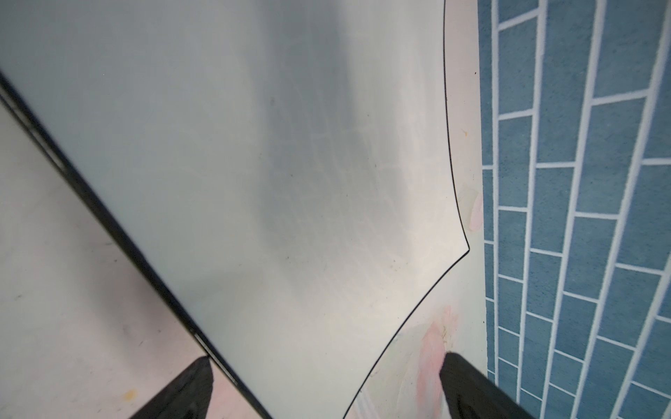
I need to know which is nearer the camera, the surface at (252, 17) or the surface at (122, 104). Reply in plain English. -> Pretty sure it's the surface at (122, 104).
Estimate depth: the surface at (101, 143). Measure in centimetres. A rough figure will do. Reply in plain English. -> The surface at (101, 143) sits about 9cm away.
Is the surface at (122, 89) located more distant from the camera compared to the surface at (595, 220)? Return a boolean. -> false
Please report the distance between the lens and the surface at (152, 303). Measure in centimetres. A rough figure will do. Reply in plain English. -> Close to 10cm.
